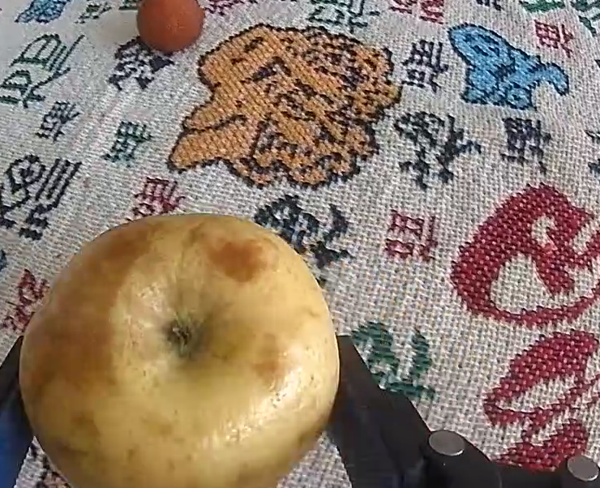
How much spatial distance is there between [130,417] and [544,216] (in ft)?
0.520

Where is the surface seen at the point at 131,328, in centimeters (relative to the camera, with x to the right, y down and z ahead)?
(-2.7, 1.4, 7.8)

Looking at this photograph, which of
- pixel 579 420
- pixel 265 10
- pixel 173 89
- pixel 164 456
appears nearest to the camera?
pixel 164 456

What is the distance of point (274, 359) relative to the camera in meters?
0.081

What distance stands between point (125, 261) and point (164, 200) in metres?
0.104

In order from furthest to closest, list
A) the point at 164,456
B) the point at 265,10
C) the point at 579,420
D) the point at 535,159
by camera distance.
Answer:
the point at 265,10, the point at 535,159, the point at 579,420, the point at 164,456

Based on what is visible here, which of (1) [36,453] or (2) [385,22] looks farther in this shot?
(2) [385,22]

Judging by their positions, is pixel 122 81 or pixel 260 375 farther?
pixel 122 81

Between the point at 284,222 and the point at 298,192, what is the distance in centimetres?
1.3

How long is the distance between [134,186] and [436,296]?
0.120 metres

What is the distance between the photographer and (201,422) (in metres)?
0.076

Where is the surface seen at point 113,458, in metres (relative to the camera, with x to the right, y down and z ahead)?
(-0.028, 0.035, 0.072)

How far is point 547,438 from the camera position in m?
0.138

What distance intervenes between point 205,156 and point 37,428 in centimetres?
13.5

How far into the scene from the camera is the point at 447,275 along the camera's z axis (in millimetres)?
165

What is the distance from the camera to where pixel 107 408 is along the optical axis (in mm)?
72

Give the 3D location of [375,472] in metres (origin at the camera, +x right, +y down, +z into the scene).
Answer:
(0.015, 0.039, 0.079)

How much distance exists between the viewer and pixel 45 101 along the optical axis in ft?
0.704

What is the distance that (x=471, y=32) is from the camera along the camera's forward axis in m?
0.215

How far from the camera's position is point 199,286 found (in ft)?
0.274

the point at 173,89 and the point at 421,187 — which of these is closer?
the point at 421,187

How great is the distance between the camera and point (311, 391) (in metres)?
0.085

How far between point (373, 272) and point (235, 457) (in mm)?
98
